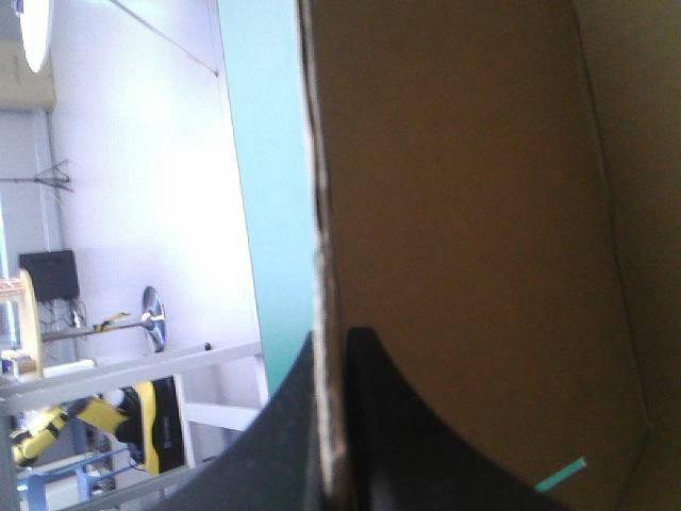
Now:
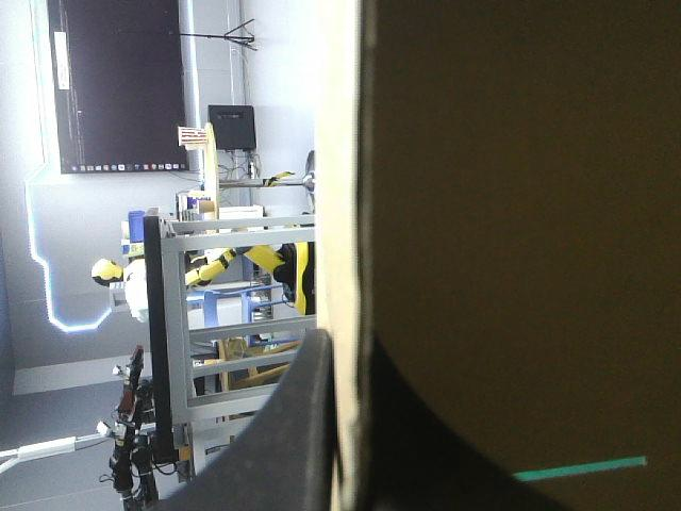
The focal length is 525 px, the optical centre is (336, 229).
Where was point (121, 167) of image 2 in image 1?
out of view
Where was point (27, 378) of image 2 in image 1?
out of view
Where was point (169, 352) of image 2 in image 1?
out of view
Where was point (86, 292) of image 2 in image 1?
out of view
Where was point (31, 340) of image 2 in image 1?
out of view
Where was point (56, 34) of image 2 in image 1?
out of view
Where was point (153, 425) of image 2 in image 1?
out of view
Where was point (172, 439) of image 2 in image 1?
out of view
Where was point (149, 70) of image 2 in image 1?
out of view
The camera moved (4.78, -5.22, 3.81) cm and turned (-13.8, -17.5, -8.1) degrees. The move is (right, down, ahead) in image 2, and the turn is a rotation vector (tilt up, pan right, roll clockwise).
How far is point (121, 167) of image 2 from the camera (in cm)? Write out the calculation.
Same point in image 1: out of view, so can't triangulate
Estimated depth ≈ 534.5 cm
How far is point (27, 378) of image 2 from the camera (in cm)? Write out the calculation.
Same point in image 1: out of view, so can't triangulate
Estimated depth ≈ 559.4 cm
